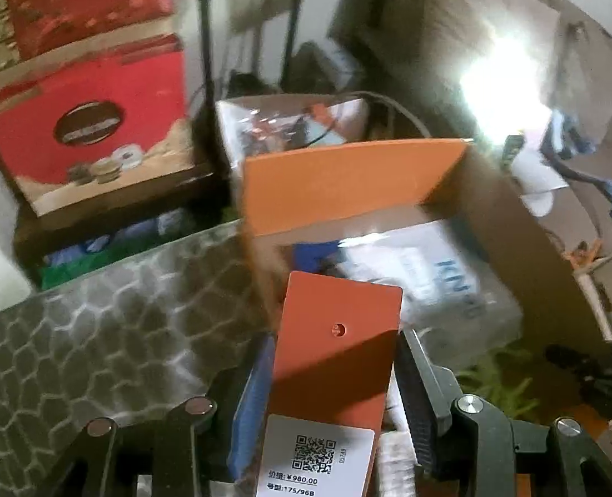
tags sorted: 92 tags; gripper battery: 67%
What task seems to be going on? Picking up or placing a tag
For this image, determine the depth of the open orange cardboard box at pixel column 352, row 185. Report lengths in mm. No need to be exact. Roughly 314 mm from the viewpoint.
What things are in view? An orange tag with a white QR code label, an open box holding a plastic packet, a red box, a grey patterned surface and black gripper fingers.
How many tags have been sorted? 92 tags have been sorted.
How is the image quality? The picture is somewhat soft and blurry, with a bright glaring light at the upper right.
